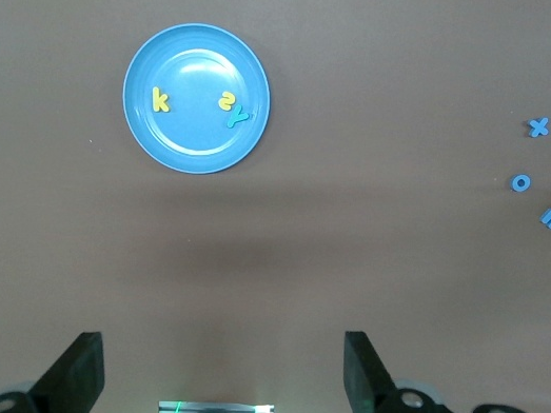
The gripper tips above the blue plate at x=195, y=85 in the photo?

no

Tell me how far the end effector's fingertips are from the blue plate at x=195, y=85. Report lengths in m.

~0.449 m

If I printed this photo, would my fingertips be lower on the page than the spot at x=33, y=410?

no

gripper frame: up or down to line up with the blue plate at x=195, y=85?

up

